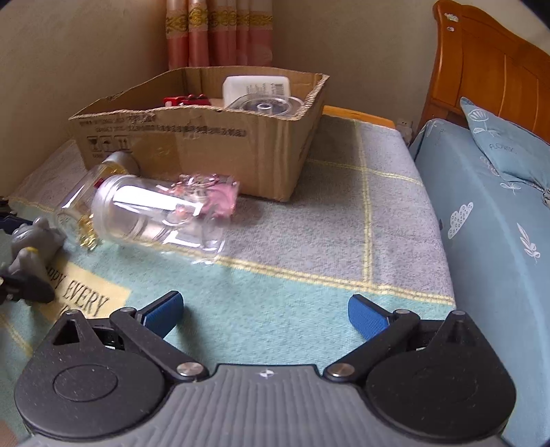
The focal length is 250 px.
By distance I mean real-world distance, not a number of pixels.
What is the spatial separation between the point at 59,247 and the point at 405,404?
0.253 meters

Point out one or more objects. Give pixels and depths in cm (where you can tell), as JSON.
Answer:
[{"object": "jars", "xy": [155, 213]}, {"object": "box", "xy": [206, 138], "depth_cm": 18.4}, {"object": "clear lid", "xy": [265, 105]}]

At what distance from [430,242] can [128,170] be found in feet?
0.915

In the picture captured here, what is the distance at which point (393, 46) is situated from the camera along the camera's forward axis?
81.3 cm

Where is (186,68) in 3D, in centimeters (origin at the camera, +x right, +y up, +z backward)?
(-13.8, 29.0, -36.1)

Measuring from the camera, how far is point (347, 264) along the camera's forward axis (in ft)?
0.572

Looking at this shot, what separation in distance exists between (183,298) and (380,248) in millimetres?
146

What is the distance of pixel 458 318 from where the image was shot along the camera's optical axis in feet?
0.233

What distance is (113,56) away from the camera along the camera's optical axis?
14.99 inches

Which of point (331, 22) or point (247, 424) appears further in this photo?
point (331, 22)

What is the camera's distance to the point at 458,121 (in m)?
0.789

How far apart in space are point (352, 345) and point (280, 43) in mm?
1261

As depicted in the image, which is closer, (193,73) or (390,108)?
(193,73)

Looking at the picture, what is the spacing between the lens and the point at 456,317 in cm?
7.1

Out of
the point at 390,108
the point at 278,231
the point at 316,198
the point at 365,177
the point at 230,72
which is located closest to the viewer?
the point at 278,231

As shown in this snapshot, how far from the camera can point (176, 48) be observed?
0.482 metres

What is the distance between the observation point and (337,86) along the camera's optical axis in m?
1.042

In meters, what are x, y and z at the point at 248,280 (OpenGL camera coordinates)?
(-0.011, -0.029, -0.165)
